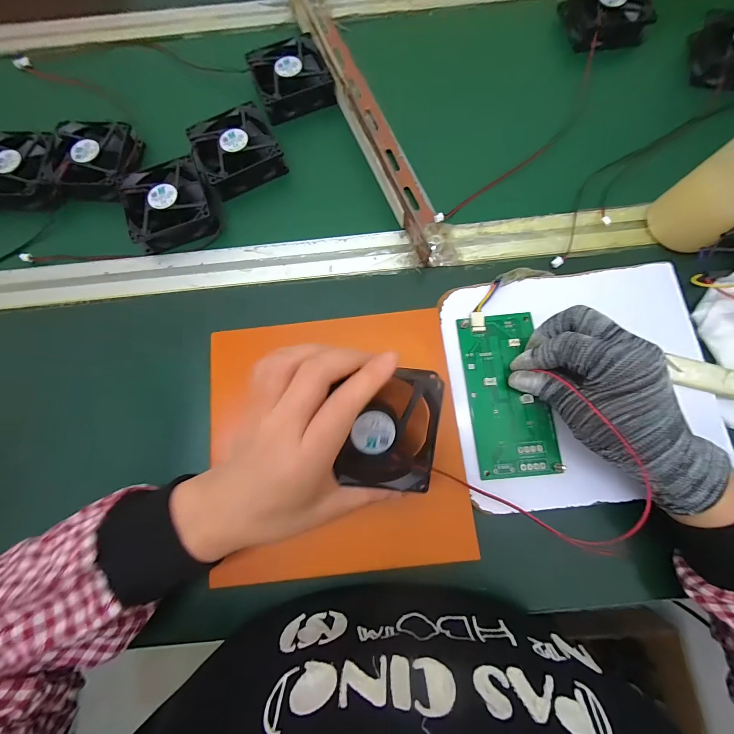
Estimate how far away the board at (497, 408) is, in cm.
27.5
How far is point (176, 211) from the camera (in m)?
0.326
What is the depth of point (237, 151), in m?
0.338
